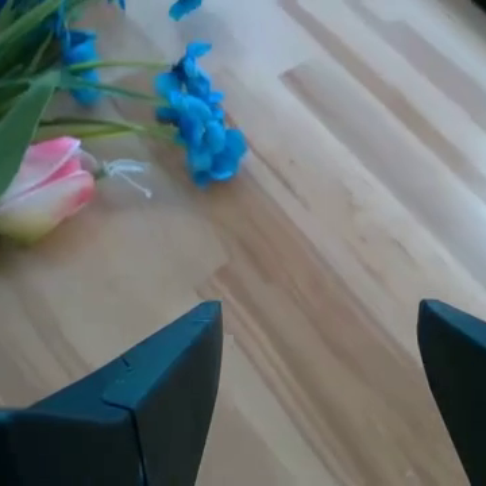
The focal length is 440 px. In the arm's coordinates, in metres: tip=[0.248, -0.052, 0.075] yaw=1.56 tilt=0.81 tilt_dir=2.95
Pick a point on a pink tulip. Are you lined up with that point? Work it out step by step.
Pink tulip: pixel (41, 191)
Where the gripper would land if lowered straight down: (274, 376)
Offset right in the picture ≈ -0.099 m
Offset up in the picture ≈ 0.063 m
Picture right, in the arm's axes = (cos(yaw), sin(yaw)) = (cos(1.56), sin(1.56)) = (0.011, 1.000)
Picture up, in the arm's axes = (-sin(yaw), cos(yaw)) = (-1.000, 0.011)
Move = offset right × picture right + offset up × picture up = -0.099 × (0.011, 1.000) + 0.063 × (-1.000, 0.011) = (-0.064, -0.098) m
Target = tip + move = (0.248, -0.052) + (-0.064, -0.098) = (0.184, -0.150) m
Distance to move = √((-0.064)² + (-0.098)²) = 0.117 m
Lined up (within 0.02 m)? 0.117 ≥ 0.02, so no
